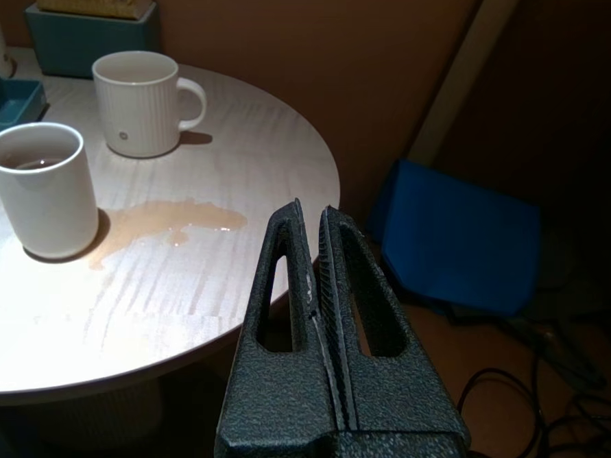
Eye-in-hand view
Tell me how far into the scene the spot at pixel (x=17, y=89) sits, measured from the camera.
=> Estimated at 55.6 cm.
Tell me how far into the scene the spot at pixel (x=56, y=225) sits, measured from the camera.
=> Estimated at 35.3 cm.
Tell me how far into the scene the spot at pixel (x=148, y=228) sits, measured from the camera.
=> Estimated at 43.1 cm.
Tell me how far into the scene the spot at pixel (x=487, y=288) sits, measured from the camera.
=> Estimated at 77.4 cm.
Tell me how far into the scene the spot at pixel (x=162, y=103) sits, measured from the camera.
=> Estimated at 48.4 cm.
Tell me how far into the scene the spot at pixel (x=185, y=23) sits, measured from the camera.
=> Estimated at 71.2 cm.
